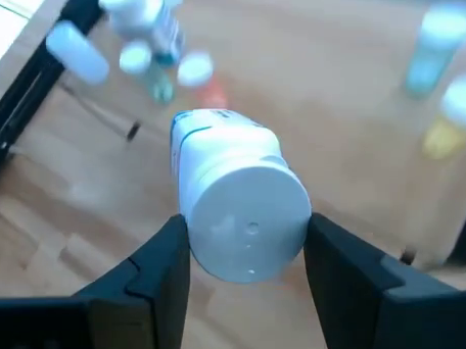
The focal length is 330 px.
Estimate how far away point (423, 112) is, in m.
0.247
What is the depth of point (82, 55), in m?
0.328
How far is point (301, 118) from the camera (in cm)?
27.5
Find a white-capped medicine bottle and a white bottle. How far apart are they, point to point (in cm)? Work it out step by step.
White-capped medicine bottle: at (449, 19), depth ≈ 19.8 cm
White bottle: at (70, 47), depth ≈ 31.7 cm
Gap in the image plane ≈ 28.3 cm
Depth gap = 31.7 - 19.8 = 11.9 cm
Distance = √(gap in the image plane² + depth gap²) = √(28.3² + 11.9²) = 30.7 cm
